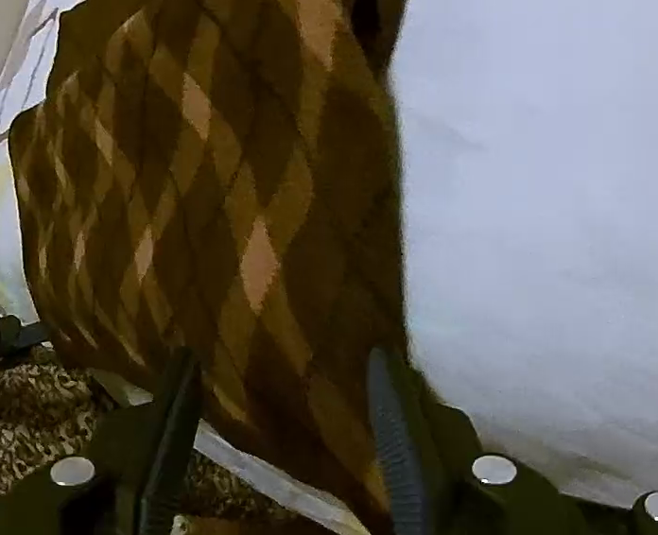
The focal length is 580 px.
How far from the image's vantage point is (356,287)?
14.2 cm

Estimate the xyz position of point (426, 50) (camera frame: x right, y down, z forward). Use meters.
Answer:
(0.026, -0.056, 0.143)

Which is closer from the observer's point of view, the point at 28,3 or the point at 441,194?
the point at 441,194

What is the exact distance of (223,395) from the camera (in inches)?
7.47

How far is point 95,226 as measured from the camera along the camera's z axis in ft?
0.954

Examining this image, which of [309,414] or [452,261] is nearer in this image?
[452,261]

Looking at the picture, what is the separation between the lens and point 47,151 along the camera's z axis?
0.354m

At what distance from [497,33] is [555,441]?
9.1cm

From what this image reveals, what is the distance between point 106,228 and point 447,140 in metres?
0.203

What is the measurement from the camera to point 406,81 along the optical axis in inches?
5.76

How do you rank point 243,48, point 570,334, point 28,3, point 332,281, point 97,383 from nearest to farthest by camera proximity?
point 570,334 < point 332,281 < point 243,48 < point 97,383 < point 28,3

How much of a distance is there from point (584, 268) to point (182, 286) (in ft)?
0.483

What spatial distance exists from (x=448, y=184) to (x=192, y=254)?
0.355 ft

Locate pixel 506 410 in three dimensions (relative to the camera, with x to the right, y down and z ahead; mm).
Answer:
(34, 28, 106)

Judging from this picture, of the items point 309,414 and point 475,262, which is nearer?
point 475,262

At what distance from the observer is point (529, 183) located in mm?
112

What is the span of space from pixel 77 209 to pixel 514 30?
27.2 centimetres

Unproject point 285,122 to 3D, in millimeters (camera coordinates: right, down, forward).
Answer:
(-13, -44, 172)

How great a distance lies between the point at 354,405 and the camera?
140mm

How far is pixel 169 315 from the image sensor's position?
217mm

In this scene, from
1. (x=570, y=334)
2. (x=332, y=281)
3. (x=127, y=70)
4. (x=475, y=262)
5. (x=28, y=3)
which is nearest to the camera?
(x=570, y=334)

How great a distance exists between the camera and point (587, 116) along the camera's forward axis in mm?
104

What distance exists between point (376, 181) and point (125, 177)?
0.540 feet
